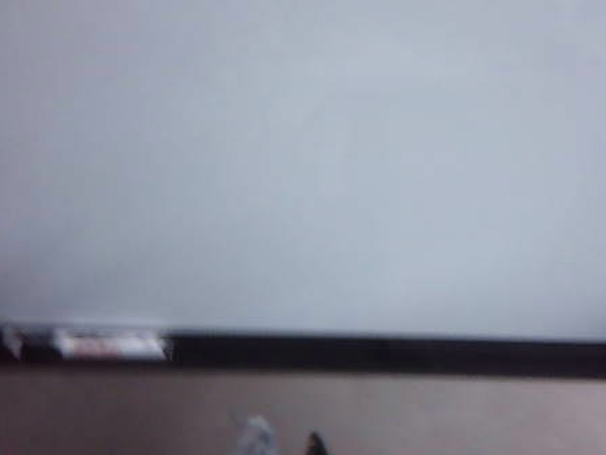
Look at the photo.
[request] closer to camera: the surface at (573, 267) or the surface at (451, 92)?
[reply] surface at (451, 92)
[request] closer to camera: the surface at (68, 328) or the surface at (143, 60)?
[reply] surface at (143, 60)
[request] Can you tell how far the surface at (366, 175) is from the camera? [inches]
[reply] 15.6
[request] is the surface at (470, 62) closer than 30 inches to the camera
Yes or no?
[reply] yes
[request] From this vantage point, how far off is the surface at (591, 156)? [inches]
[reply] 15.1
